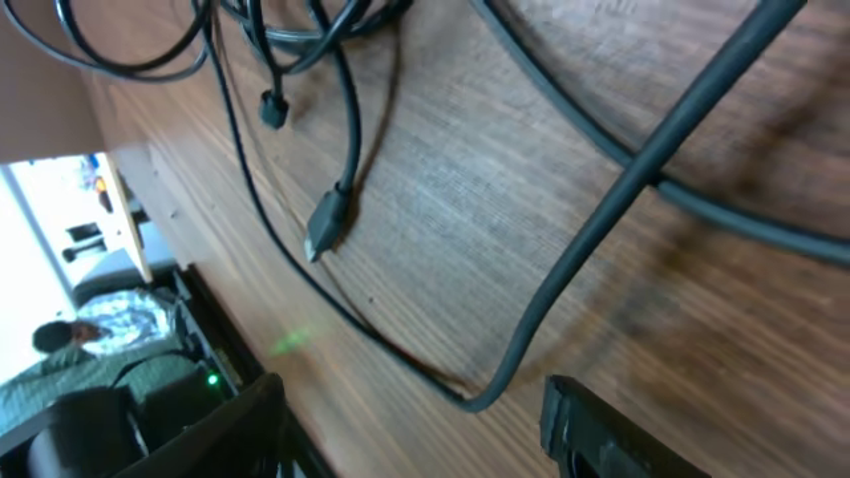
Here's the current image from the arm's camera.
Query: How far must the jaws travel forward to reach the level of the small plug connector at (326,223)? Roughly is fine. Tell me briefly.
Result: Approx. 8 centimeters.
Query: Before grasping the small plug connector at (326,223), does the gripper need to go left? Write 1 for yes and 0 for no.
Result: 1
